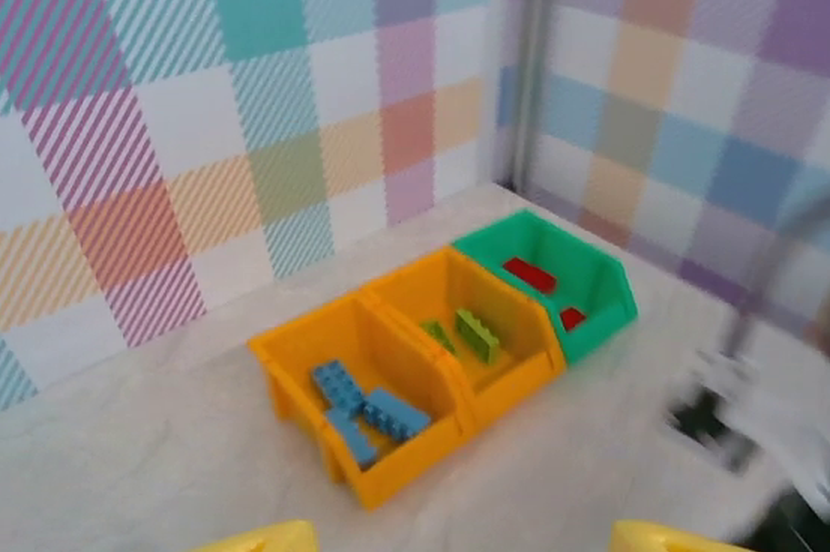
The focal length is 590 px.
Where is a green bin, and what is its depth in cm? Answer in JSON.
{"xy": [604, 320], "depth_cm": 61.7}
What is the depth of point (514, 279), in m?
0.620
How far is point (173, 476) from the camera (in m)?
0.504
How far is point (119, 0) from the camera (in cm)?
46.1
